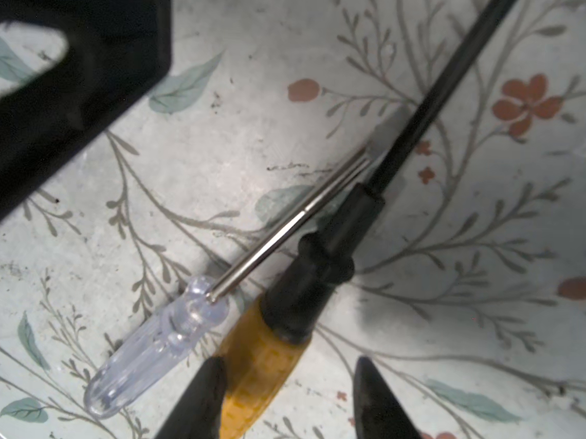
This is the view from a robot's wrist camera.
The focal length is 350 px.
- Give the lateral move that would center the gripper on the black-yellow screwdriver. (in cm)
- 0.6 cm to the left.
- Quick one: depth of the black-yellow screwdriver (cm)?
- About 9.2 cm.
